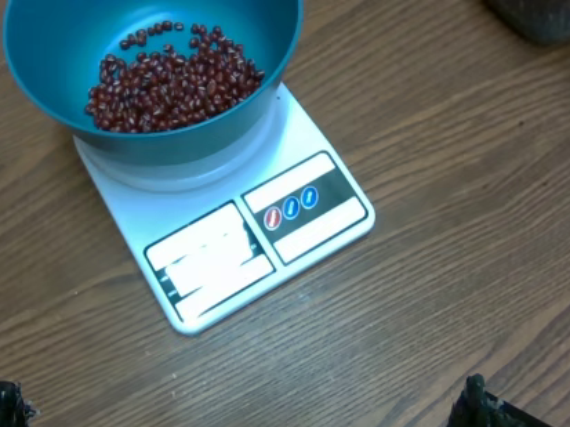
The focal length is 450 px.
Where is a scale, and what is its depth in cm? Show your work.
Location: (232, 219)
Opposite edges: (127, 241), (317, 129)
Size in the image = sqrt((317 - 127)^2 + (241 - 129)^2) = 221 px
Real size: about 15.1 cm
Depth = focal length * real size / size in the image = 450 * 15.1 / 221 = 30.7 cm
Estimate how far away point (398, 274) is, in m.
0.298
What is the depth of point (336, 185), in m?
0.301
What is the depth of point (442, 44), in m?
0.362
